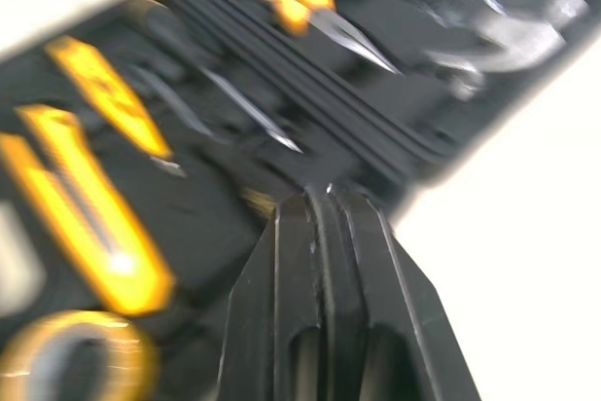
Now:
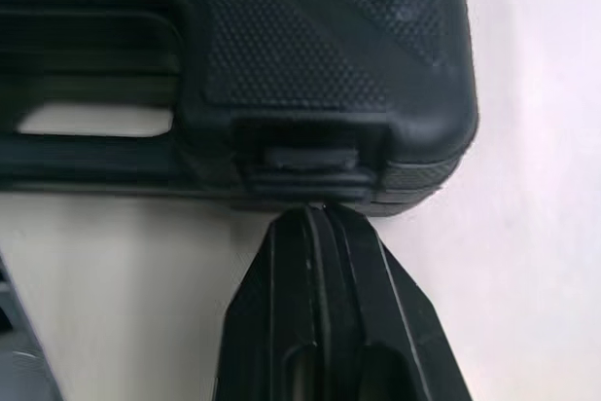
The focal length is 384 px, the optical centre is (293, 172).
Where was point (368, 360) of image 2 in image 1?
on the gripper
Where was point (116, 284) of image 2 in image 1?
out of view
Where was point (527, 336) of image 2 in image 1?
out of view
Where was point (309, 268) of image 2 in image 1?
on the gripper
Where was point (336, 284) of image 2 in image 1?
on the gripper
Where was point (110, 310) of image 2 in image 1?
out of view
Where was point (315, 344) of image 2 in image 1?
on the gripper
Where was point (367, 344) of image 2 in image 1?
on the gripper
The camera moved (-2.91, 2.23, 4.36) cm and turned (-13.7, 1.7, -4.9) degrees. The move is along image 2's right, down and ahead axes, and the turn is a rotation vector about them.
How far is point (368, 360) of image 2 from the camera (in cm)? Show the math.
Same point in image 1: it moves with the camera, so can't triangulate
Estimated depth ≈ 5.3 cm
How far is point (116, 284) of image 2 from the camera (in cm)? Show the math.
Same point in image 1: out of view, so can't triangulate
Estimated depth ≈ 12.6 cm
